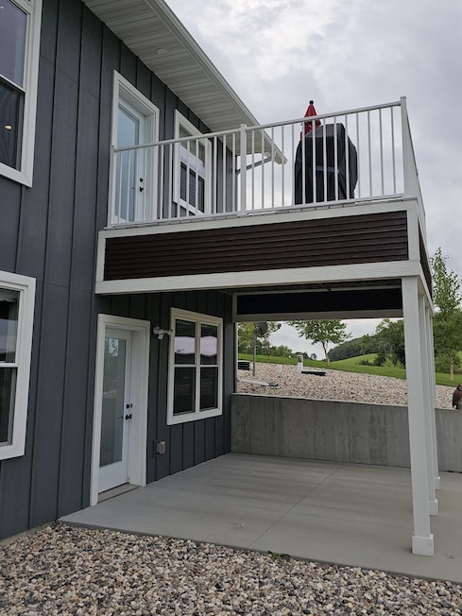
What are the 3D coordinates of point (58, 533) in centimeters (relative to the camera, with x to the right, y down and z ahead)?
(-150, 195, 466)

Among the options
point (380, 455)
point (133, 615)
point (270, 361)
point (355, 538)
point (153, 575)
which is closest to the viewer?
point (133, 615)

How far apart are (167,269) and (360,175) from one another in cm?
215

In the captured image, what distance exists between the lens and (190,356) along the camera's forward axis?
7714mm

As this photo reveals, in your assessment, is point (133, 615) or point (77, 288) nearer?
point (133, 615)

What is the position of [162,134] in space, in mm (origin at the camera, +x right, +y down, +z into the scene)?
(-933, -2387, 7021)

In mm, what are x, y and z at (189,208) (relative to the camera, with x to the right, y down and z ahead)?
(-628, -1516, 7792)

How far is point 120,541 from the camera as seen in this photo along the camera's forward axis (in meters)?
4.48

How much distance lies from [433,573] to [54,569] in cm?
271

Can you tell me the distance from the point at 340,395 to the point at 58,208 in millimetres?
9835

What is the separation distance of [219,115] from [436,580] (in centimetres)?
691

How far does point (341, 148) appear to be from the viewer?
516cm

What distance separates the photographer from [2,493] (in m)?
4.34

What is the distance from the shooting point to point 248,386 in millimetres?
14201

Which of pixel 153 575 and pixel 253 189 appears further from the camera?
pixel 253 189

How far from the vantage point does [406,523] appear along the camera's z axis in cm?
497

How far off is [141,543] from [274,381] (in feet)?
36.6

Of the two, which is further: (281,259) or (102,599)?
(281,259)

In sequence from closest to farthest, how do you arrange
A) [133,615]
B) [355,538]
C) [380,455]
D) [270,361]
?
[133,615]
[355,538]
[380,455]
[270,361]

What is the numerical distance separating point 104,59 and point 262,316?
16.3ft

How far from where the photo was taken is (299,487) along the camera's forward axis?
6.45 metres

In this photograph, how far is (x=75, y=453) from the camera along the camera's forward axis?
519 cm

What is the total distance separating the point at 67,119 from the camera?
5.18 m
